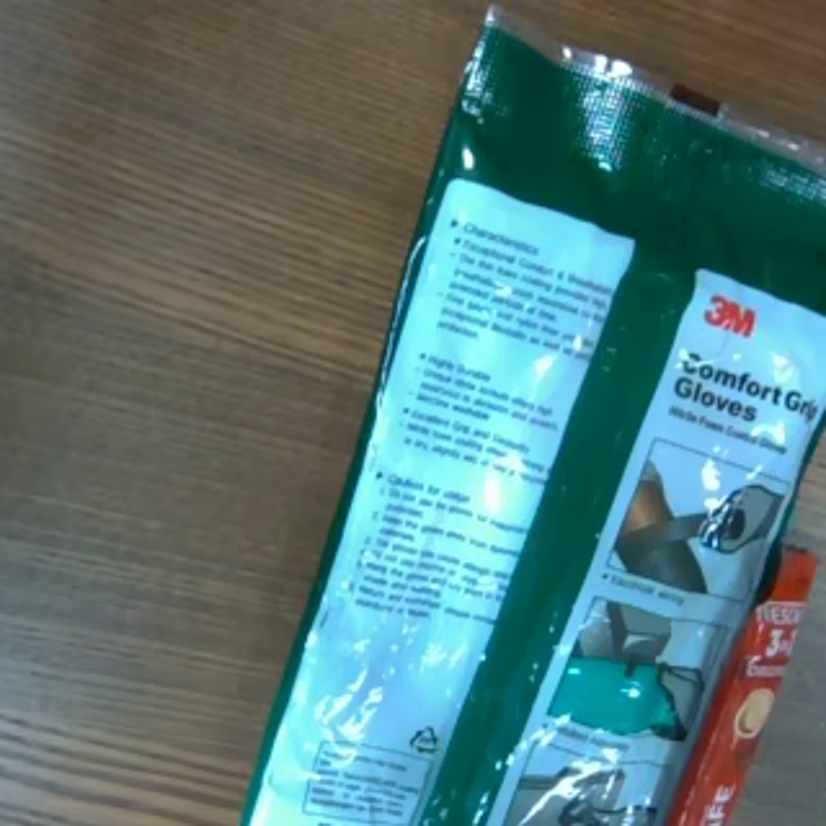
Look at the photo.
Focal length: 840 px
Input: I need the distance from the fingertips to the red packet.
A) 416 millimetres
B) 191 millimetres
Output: B) 191 millimetres
